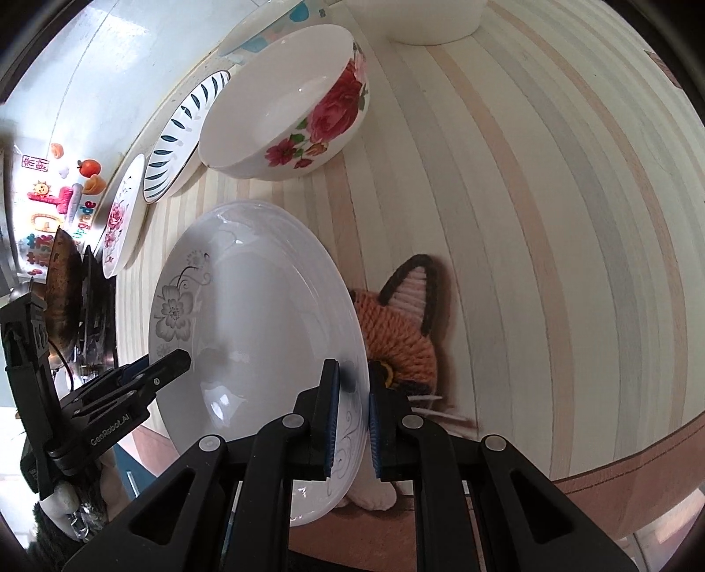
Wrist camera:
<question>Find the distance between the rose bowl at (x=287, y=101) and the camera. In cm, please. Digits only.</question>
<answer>14</answer>
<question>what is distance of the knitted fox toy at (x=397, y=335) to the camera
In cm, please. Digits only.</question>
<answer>11</answer>
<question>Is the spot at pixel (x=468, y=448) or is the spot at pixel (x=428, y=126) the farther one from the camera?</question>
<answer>spot at pixel (x=428, y=126)</answer>
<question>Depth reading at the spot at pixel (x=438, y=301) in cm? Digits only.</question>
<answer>11</answer>
